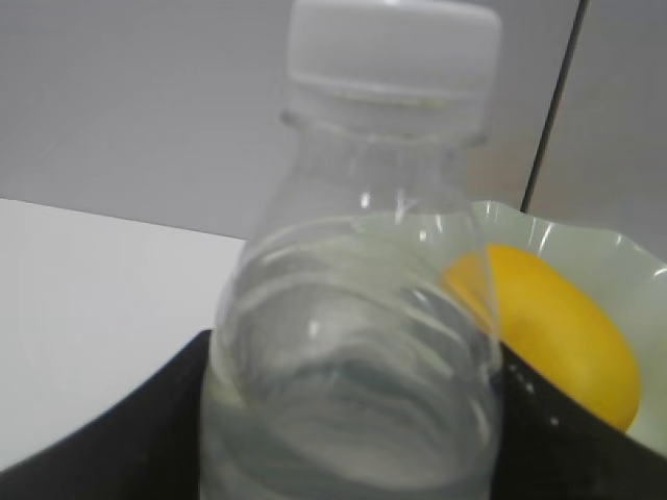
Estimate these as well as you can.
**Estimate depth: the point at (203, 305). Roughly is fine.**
29 centimeters

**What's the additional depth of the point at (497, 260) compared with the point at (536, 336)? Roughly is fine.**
4 centimeters

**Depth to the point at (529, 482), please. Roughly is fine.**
8 centimeters

